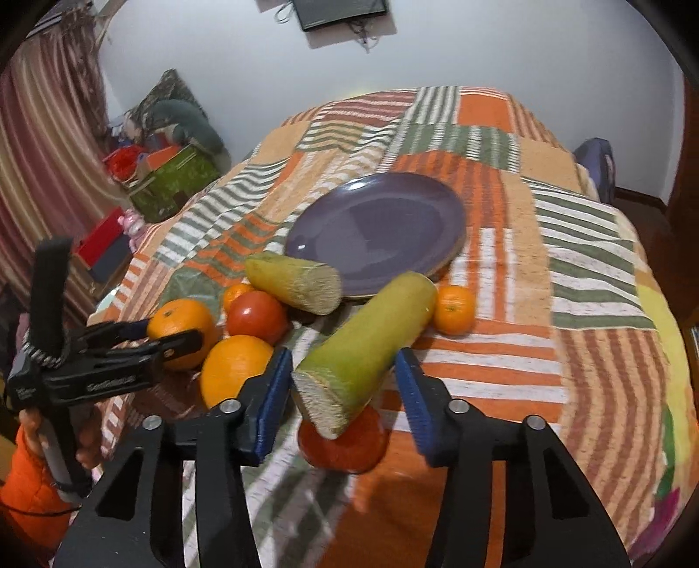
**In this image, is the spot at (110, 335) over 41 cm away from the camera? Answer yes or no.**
no

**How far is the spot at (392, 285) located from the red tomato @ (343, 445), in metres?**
Best guess: 0.10 m.

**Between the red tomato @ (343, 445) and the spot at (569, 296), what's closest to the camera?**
The red tomato @ (343, 445) is the nearer one.

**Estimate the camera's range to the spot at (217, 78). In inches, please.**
About 41 in.

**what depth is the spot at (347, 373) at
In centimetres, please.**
Approximately 11 cm.

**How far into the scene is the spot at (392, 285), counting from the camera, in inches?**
Close to 7 in.

